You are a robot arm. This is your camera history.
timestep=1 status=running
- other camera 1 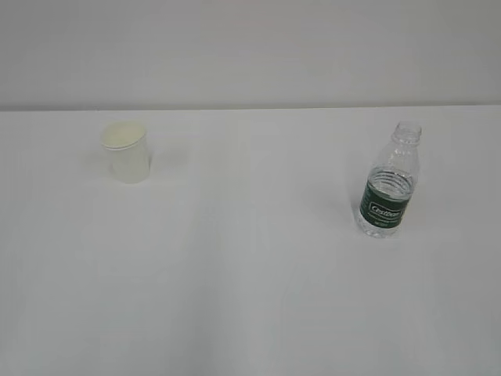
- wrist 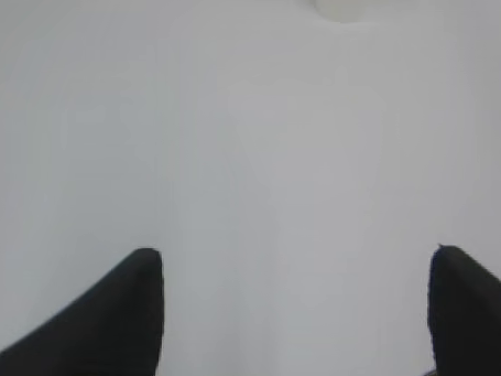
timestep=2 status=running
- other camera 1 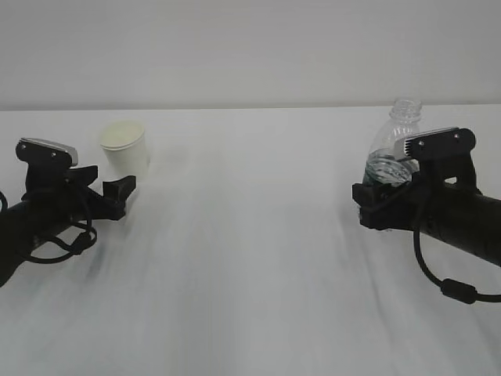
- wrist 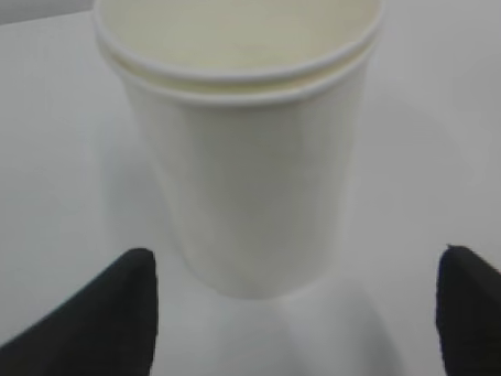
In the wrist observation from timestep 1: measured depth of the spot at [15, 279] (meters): 0.38
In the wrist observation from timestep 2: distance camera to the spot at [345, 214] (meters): 0.19
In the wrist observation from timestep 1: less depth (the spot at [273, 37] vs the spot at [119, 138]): spot at [119, 138]
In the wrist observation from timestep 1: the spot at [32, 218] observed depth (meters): 0.40
